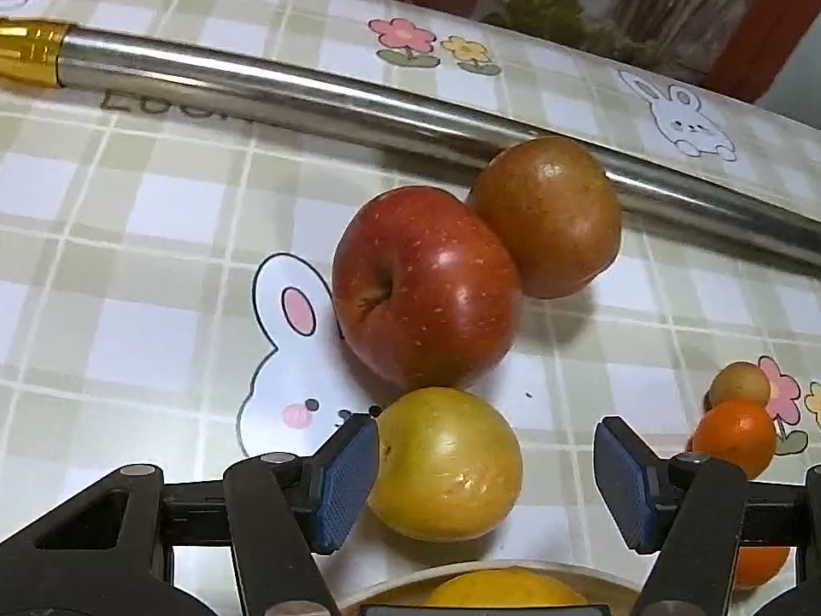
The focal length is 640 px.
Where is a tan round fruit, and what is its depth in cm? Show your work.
Pixel: (546, 196)
Edges: (511, 147), (593, 278)
Size in pixels = √((593 − 511)² + (278 − 147)²) = 155 px
Physical size ≈ 5.7 cm
Depth = focal length × physical size / size in pixels = 640 × 5.7 / 155 = 23.5 cm
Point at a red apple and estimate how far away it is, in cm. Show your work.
Pixel: (422, 277)
Edges: (352, 220), (495, 363)
Size in pixels = √((495 − 352)² + (363 − 220)²) = 202 px
Physical size ≈ 6.4 cm
Depth = focal length × physical size / size in pixels = 640 × 6.4 / 202 = 20.3 cm
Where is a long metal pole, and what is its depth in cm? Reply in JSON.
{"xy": [48, 54], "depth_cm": 22.0}
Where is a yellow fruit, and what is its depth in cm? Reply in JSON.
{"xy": [451, 470], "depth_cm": 16.7}
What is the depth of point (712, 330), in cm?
30.1
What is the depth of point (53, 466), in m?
0.156
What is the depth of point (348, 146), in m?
0.282
